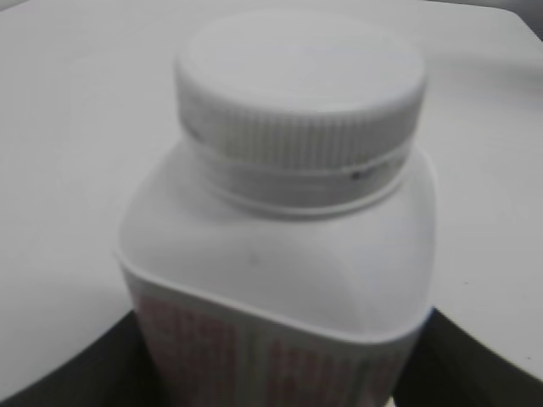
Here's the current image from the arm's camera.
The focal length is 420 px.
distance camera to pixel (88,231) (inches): 6.9
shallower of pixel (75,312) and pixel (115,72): pixel (75,312)
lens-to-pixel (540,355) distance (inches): 5.2
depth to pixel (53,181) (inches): 7.8
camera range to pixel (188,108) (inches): 10.0
